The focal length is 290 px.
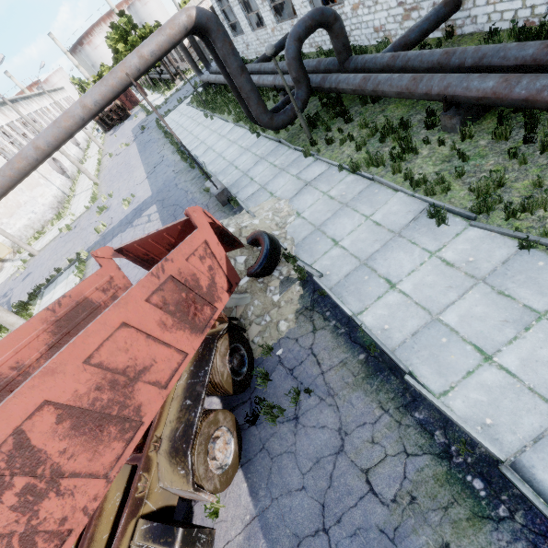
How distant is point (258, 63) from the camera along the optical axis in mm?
18851

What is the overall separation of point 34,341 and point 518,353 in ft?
26.5

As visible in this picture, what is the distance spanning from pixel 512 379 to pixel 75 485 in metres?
5.58

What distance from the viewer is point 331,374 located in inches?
220

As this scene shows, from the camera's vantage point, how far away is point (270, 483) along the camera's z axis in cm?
496

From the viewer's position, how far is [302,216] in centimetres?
892

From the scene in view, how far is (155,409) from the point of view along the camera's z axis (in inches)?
152

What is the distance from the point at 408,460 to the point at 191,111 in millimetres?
29009

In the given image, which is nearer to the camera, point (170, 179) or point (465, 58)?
point (465, 58)

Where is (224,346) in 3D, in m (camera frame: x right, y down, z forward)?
(-0.98, 1.43, 5.71)

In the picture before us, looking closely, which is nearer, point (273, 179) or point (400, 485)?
point (400, 485)

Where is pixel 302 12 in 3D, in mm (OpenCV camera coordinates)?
(1549, -14475, 16596)

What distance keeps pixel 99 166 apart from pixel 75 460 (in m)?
38.8

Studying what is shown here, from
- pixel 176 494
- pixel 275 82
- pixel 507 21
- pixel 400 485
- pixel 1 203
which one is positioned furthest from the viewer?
pixel 1 203

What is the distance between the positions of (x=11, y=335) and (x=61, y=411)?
326 cm

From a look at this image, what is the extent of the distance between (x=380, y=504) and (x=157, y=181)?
1923 cm

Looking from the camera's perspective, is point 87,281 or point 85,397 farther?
point 87,281

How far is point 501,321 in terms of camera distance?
4.73 metres

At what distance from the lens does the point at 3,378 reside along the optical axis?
4.83 meters

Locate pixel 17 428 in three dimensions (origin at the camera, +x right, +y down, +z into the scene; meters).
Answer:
(-2.35, 1.42, 2.61)

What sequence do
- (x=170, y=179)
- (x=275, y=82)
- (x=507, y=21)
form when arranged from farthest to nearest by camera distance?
1. (x=170, y=179)
2. (x=275, y=82)
3. (x=507, y=21)

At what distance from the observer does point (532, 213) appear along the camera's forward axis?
17.9 ft

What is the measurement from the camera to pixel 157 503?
444 centimetres
